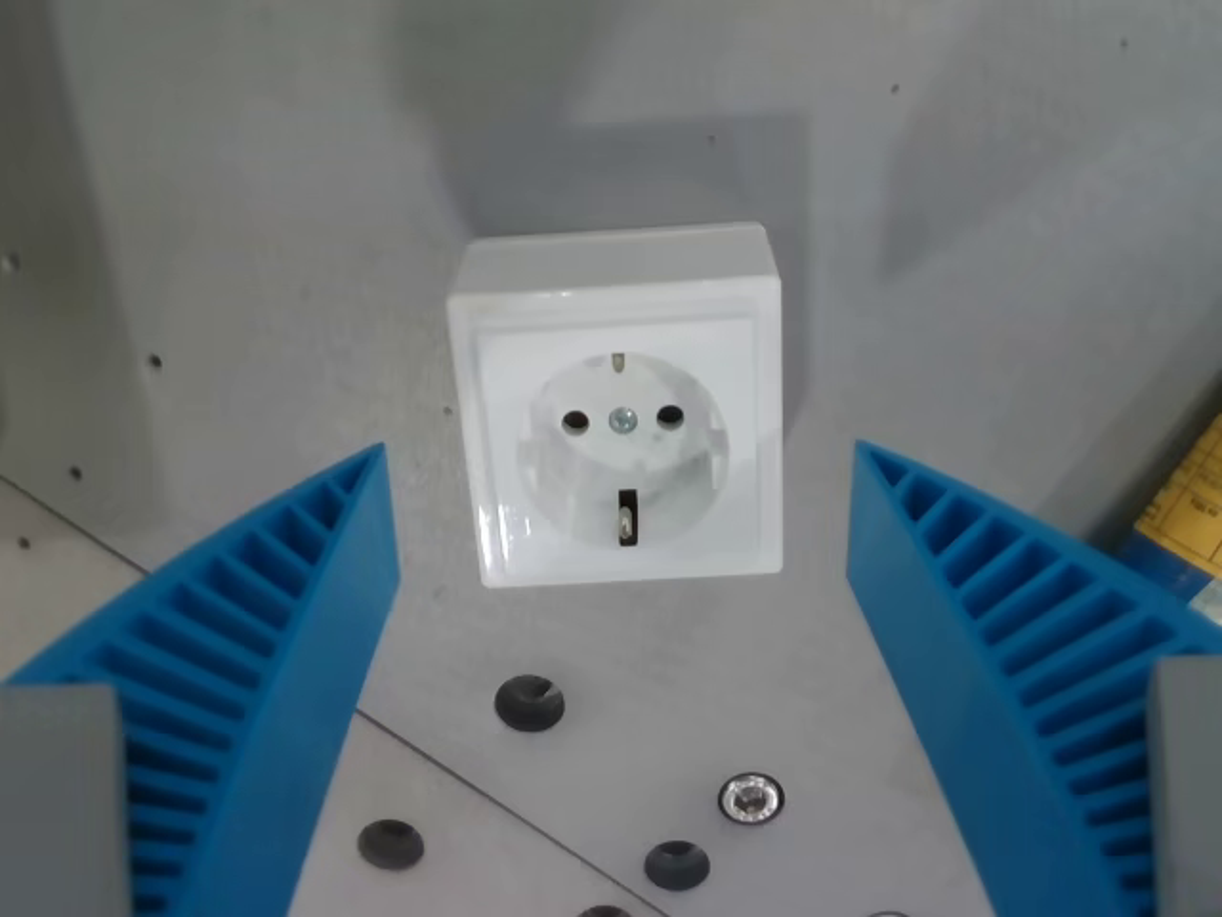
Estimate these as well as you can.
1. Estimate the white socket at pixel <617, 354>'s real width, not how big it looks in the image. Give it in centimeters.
The white socket at pixel <617, 354>: about 6 cm.
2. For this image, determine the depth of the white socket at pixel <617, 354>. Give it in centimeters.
Looks like 21 cm.
